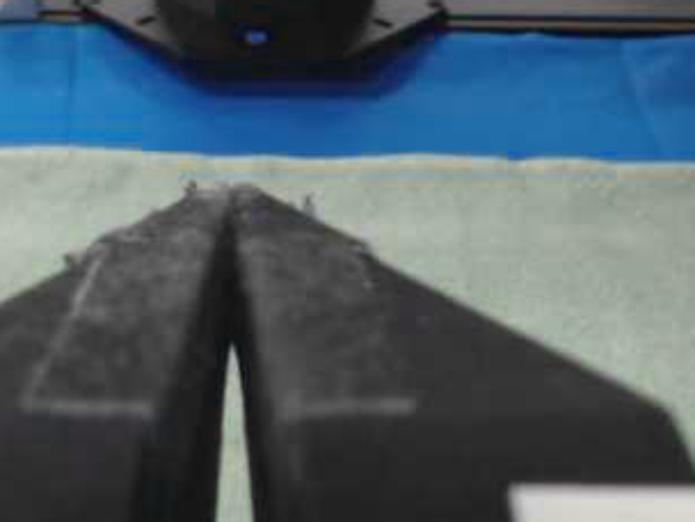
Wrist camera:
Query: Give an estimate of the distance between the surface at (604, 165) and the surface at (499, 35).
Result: 12.0 centimeters
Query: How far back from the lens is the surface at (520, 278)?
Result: 55.2 centimeters
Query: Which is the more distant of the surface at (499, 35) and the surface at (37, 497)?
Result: the surface at (499, 35)
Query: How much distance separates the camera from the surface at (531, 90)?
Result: 67.1 centimeters
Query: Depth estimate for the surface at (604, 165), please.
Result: 61.5 centimeters
